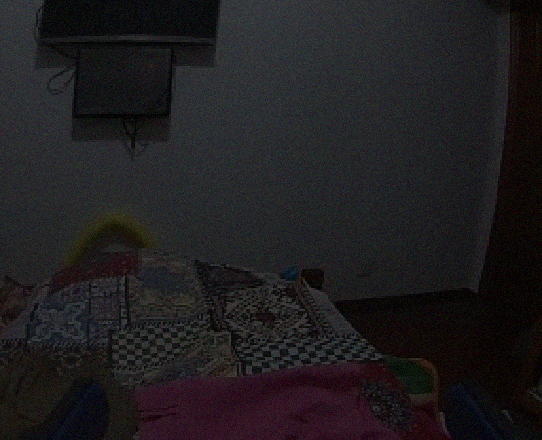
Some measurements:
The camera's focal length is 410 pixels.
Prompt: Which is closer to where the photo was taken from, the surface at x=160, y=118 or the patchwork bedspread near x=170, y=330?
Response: patchwork bedspread near x=170, y=330

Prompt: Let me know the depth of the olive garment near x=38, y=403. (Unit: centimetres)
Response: 45

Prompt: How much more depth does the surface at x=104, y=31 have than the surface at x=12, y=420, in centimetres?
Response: 100

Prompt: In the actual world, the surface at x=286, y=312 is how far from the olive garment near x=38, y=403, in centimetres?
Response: 50

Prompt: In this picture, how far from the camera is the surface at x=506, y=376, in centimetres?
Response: 152

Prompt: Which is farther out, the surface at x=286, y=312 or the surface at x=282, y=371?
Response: surface at x=286, y=312

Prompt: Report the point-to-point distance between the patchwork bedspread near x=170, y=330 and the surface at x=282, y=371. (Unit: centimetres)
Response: 31

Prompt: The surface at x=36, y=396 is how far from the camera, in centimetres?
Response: 46

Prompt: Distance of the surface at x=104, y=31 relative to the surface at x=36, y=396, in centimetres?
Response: 140

